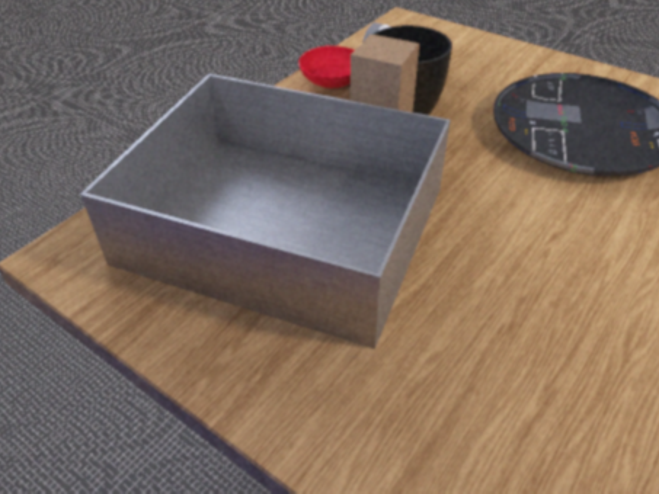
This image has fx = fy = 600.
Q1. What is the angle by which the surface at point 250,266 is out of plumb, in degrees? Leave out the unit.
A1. 0

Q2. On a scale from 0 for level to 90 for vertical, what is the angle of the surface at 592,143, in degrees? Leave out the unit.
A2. 0

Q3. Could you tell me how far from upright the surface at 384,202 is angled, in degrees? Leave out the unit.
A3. 90

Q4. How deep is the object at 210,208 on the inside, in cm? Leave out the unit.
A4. 8.4

